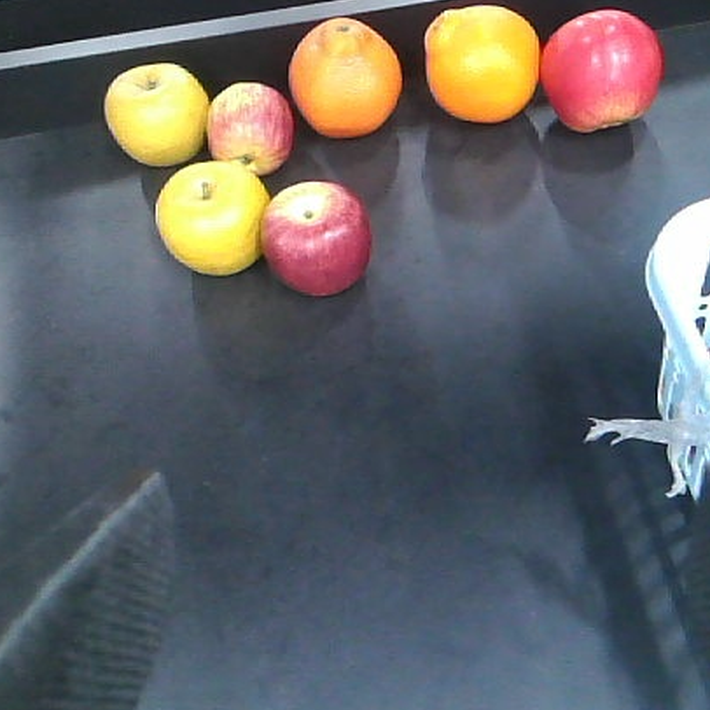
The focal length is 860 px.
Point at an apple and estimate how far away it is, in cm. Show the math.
Location: (604, 58)
Edges: (545, 88), (661, 49)
Size in the image = √((661 − 545)² + (88 − 49)²) = 122 px
Actual size ≈ 9.1 cm
Depth = focal length × actual size ÷ size in the image = 860 × 9.1 ÷ 122 = 64.1 cm
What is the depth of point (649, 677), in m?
0.461
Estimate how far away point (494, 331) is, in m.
0.603
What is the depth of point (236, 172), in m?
0.625
